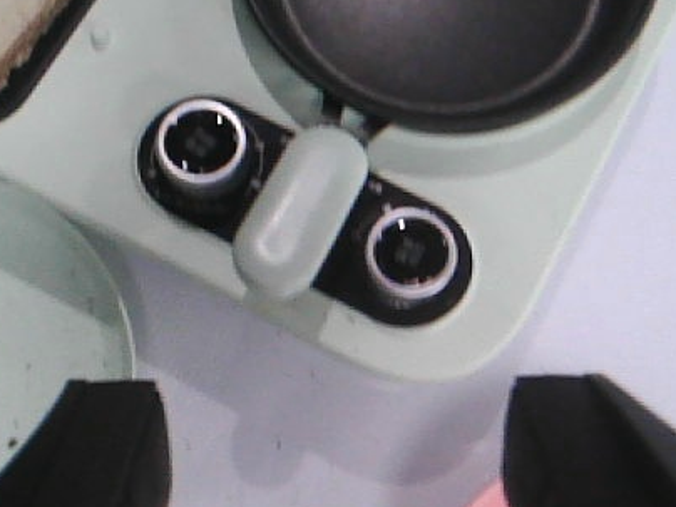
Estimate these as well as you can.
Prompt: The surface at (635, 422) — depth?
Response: About 96 mm.

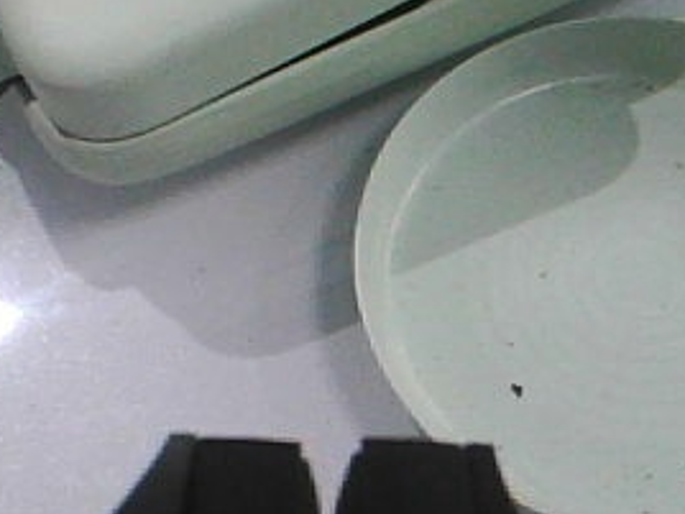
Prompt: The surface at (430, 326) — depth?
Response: About 397 mm.

